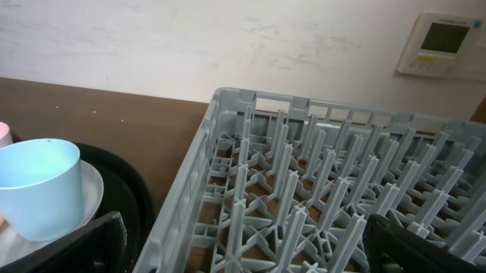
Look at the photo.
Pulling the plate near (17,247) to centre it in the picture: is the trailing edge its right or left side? left
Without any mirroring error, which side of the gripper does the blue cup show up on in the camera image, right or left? left
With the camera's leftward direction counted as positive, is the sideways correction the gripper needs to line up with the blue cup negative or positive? positive
